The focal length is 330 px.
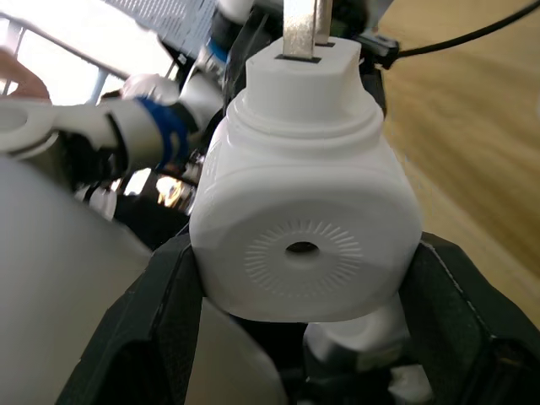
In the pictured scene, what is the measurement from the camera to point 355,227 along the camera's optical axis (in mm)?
77

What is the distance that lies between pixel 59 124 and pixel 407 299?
259 mm

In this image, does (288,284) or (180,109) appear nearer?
(288,284)

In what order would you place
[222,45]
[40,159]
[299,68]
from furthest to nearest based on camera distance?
[222,45]
[40,159]
[299,68]

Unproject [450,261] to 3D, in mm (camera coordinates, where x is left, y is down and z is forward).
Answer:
(-39, 13, 71)

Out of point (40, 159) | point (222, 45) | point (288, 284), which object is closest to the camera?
point (288, 284)

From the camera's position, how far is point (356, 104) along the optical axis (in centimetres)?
7.7

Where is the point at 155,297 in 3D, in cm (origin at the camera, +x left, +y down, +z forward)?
(2.3, 1.9, 6.5)

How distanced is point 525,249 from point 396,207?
0.878 feet

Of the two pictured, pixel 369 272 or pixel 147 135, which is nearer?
pixel 369 272

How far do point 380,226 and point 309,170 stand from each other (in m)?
0.022

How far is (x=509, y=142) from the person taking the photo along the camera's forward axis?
30.8 centimetres

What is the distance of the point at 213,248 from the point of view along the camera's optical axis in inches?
3.21

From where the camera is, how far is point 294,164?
0.072 meters

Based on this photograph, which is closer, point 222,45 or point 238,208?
point 238,208

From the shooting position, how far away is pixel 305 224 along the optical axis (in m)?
0.077

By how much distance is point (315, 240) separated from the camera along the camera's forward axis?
81 mm

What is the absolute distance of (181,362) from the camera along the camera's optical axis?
0.238ft

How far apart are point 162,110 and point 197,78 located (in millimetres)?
58

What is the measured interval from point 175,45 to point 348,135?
136.3 centimetres

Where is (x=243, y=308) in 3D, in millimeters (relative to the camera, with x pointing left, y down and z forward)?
(8, 30, 95)

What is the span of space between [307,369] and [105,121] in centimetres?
32.4

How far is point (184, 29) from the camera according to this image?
1.218 m
